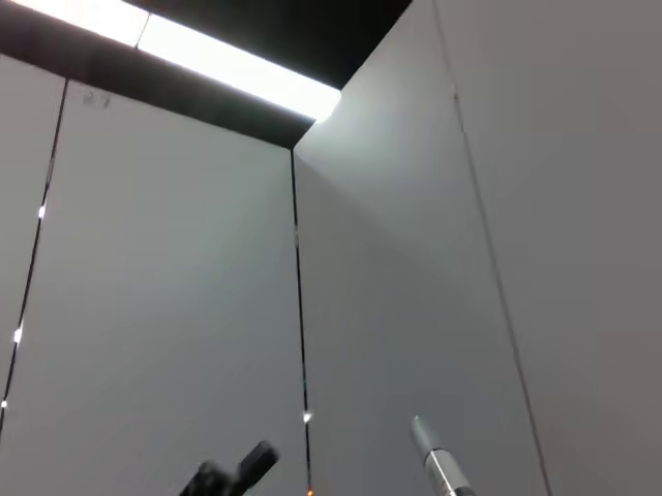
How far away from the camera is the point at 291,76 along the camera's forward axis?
102.24 inches

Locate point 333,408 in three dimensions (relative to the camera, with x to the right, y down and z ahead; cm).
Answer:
(-0.6, 22.4, 88.1)

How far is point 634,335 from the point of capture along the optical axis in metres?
0.526

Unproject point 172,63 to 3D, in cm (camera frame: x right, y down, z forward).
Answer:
(-63.4, -71.3, 241.3)

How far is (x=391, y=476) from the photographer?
75.1 centimetres

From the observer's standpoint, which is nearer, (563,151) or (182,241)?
(563,151)

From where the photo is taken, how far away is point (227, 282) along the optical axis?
96.0 centimetres

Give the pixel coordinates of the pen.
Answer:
(440,466)

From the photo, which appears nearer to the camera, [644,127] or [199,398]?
[644,127]

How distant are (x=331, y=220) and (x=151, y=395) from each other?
0.371 meters

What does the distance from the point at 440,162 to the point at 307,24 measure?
2.050 m

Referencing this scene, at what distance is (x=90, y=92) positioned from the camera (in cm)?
96.9

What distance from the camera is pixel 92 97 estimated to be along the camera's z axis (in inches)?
38.10

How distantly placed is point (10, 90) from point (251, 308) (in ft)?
1.526

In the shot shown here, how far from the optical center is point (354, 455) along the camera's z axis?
2.694ft

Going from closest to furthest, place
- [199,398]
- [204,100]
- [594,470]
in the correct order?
[594,470]
[199,398]
[204,100]

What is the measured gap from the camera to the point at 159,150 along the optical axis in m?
0.993

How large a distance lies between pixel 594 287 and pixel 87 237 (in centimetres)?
65.4
